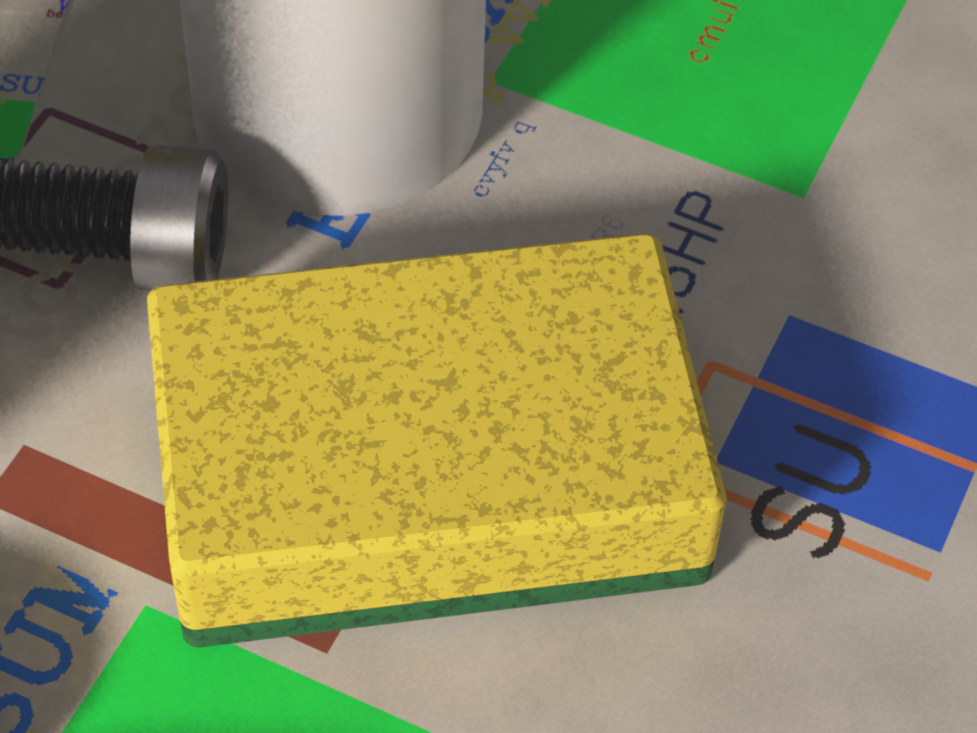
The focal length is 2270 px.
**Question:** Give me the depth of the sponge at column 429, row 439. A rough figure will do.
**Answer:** 17 in.

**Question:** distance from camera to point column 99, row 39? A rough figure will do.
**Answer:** 21 in.

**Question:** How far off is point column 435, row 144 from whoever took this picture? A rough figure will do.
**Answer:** 20 in.

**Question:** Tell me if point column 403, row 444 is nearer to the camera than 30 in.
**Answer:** Yep.

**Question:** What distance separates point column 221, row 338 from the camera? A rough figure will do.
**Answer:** 18 in.

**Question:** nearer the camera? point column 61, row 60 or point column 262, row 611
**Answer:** Point column 262, row 611.

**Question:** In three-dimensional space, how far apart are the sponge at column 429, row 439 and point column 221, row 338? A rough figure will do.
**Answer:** 2 in.

